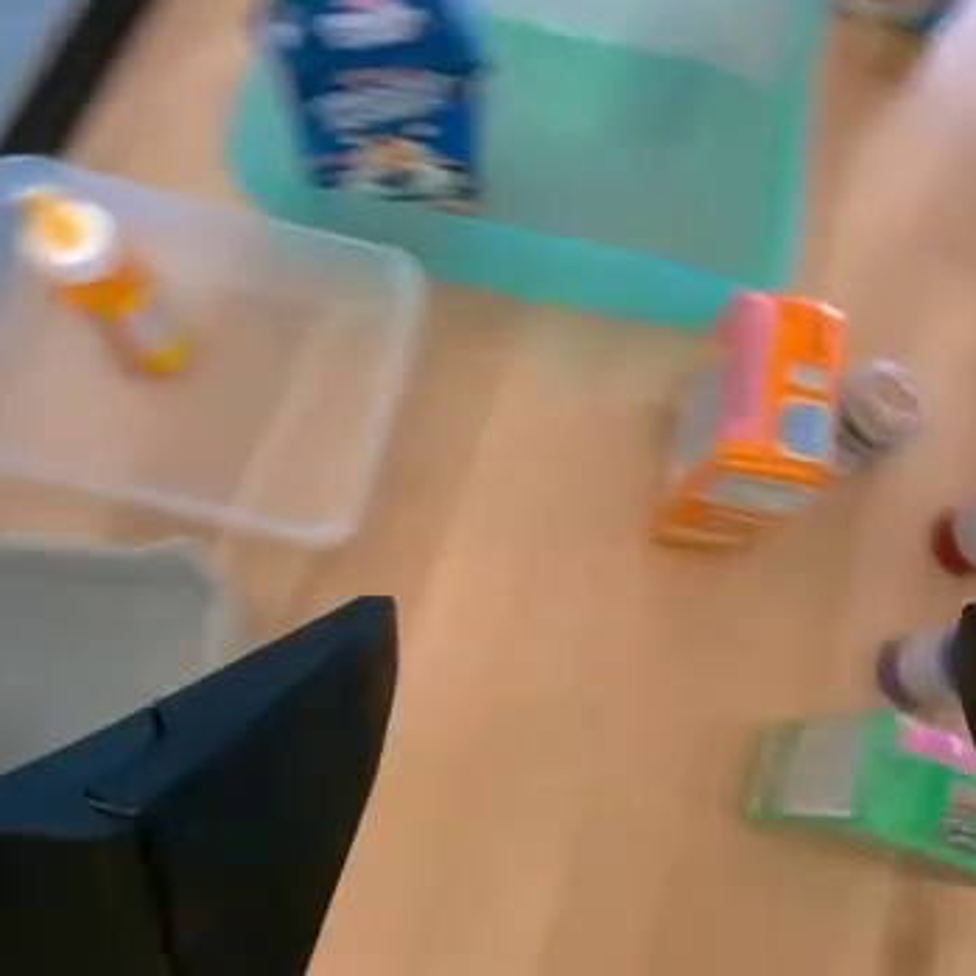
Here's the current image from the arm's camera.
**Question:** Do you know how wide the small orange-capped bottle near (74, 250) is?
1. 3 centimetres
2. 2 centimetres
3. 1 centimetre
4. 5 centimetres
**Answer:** 1

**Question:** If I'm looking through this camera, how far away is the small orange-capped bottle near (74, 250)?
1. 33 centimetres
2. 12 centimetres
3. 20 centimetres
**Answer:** 1

